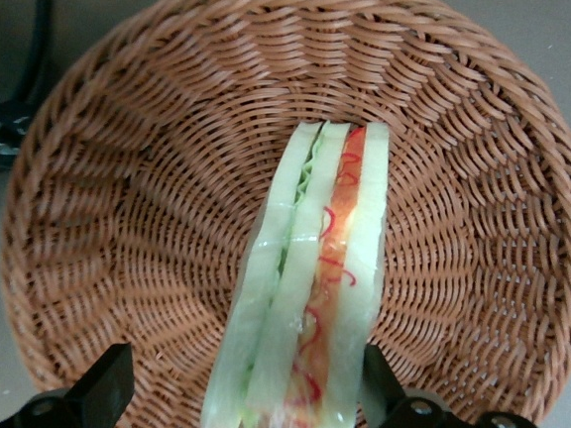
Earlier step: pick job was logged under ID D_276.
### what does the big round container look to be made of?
woven wicker

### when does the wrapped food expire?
can't tell from the photo

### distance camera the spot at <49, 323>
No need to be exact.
roughly 0.20 m

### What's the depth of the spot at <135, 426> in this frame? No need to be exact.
roughly 0.22 m

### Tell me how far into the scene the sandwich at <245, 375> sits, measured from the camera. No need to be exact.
roughly 0.13 m

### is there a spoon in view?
no, none visible

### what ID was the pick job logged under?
The pick job was logged under D_276.

